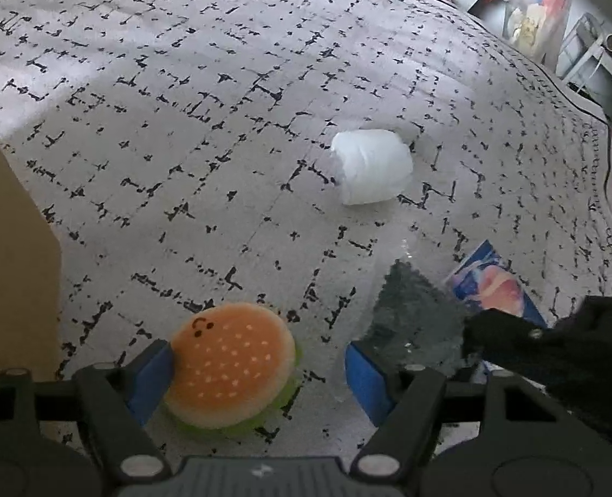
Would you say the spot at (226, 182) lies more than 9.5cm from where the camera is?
yep
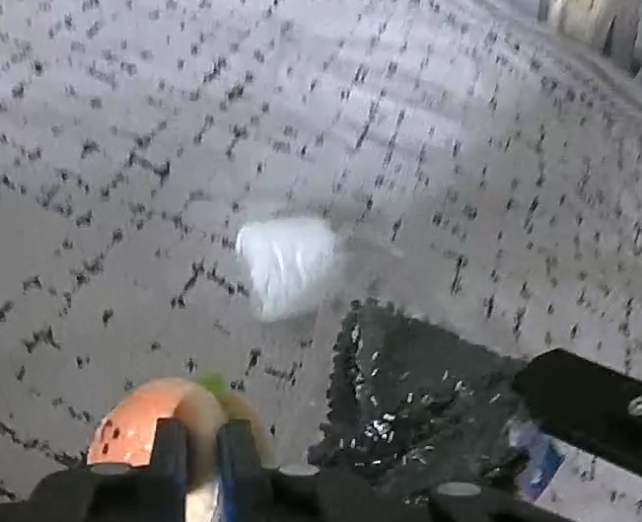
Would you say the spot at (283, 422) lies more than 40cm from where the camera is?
nope
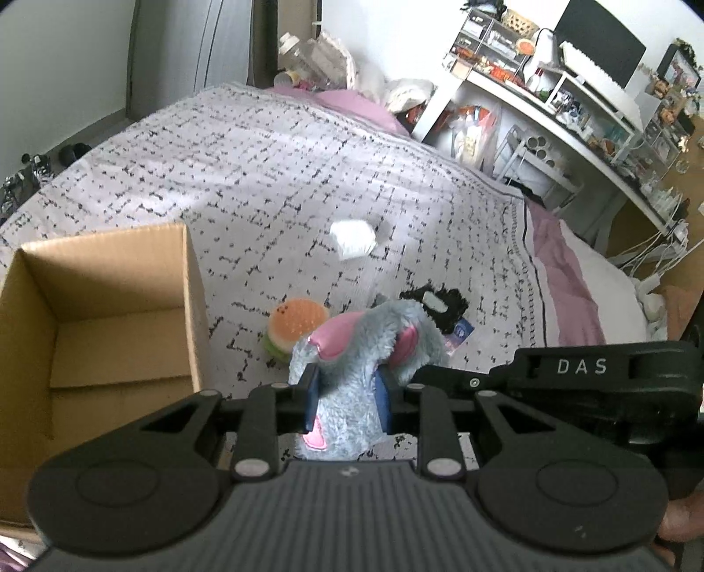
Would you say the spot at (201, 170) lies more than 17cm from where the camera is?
yep
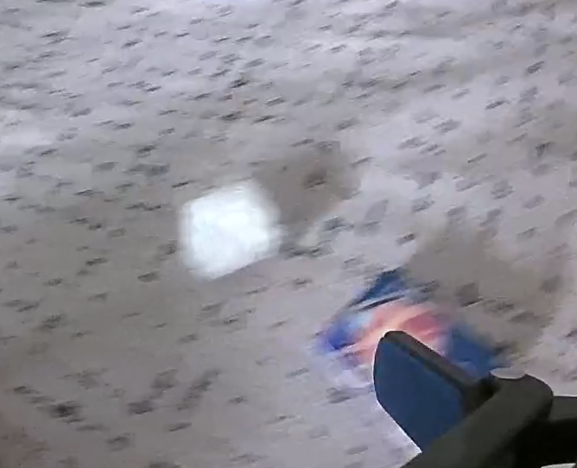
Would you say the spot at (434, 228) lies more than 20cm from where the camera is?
yep
